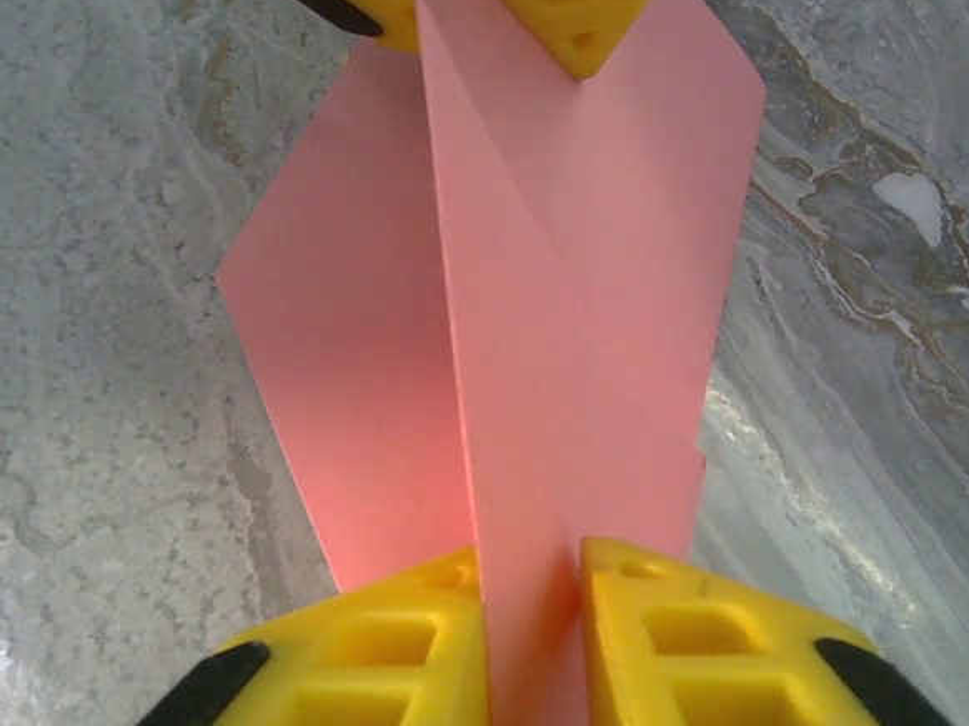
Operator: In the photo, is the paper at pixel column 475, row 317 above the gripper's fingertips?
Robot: Yes.
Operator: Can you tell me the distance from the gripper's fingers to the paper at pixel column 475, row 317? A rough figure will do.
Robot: Approx. 4 cm.
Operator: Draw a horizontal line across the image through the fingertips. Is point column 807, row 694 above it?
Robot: No.
